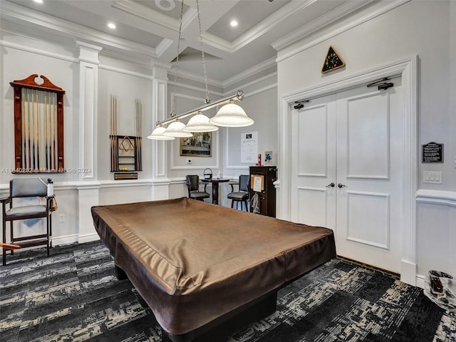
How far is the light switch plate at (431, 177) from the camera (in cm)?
223.6
